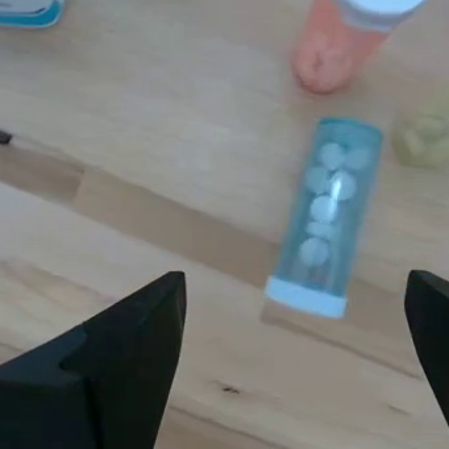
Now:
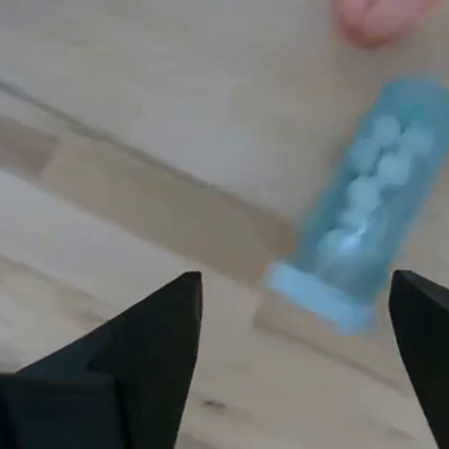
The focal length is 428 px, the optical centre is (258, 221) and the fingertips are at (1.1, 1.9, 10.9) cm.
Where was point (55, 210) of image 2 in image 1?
[87, 229]
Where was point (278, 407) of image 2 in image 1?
[289, 392]
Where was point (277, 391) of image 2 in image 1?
[287, 378]
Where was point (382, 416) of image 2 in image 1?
[379, 394]
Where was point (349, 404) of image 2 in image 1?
[349, 386]
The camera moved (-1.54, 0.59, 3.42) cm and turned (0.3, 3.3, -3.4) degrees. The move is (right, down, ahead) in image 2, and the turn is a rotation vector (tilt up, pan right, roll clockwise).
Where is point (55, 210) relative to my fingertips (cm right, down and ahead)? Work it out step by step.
Match in image 1: (87, 229)
Lens distortion: small
With the camera's turn undone = (87, 229) rotated by (-0.3, -3.3, 3.4) degrees = (57, 220)
Disparity in y = 220 - 210 = 10 px
Pixels from centre = 220 - 221 = -1 px
Depth = (focal length * move down - pixels from centre * move ahead) / disparity = (428 * 0.59 - (-1) * 3.42) / 10 = (252.52 - (-3.42)) / 10 = 255.94 / 10 = 25.6 cm
Right of the camera = (x - centre x) * depth / focal length = (55 - 258) * 25.6 / 428 = -12.1 cm
Down from the camera = (y - centre y) * depth / focal length = (210 - 221) * 25.6 / 428 = -0.7 cm
From the fingertips = (right, down, depth) - fingertips = (-12.1, -0.7, 25.6) - (1.1, 1.9, 10.9) = (-13.2, -2.6, 14.7) cm
Would the fingertips close on that exact spot? no
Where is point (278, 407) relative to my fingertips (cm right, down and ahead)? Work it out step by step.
Match in image 1: (289, 392)
Lens distortion: small
With the camera's turn undone = (289, 392) rotated by (-0.3, -3.3, 3.4) degrees = (254, 395)
Disparity in x = 254 - 278 = -24 px
Pixels from centre = 254 - 258 = -4 px
Depth = (focal length * move right - pixels from centre * move ahead) / disparity = (428 * (-1.54) - (-4) * 3.42) / (-24) = (-659.12 - (-13.68)) / (-24) = -645.44 / (-24) = 26.9 cm
Right of the camera = (x - centre x) * depth / focal length = (278 - 258) * 26.9 / 428 = 1.3 cm
Down from the camera = (y - centre y) * depth / focal length = (407 - 221) * 26.9 / 428 = 11.7 cm
From the fingertips = (right, down, depth) - fingertips = (1.3, 11.7, 26.9) - (1.1, 1.9, 10.9) = (0.2, 9.8, 16.0) cm
Would the fingertips close on that exact spot? no
